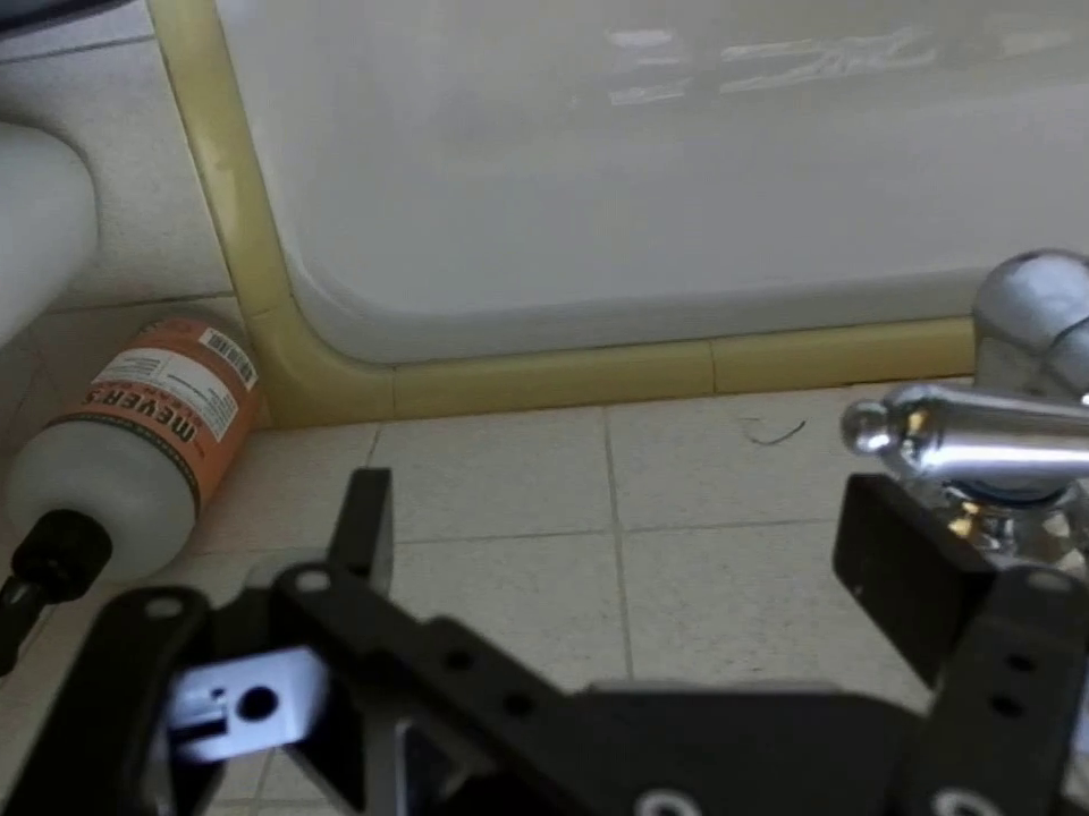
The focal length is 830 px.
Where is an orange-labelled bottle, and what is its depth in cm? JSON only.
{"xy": [143, 443], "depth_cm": 30.1}
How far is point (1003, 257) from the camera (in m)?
0.368
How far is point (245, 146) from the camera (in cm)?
36.3
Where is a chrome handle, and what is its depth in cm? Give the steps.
Position in the image: (1027, 436)
Endpoints: (1003, 486), (1012, 395)
Span in pixels = √((1012 - 1003)² + (486 - 395)²) = 91 px
Real span ≈ 1.9 cm
Depth = focal length × real span / span in pixels = 830 × 1.9 / 91 = 17.3 cm
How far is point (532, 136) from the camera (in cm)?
49.5
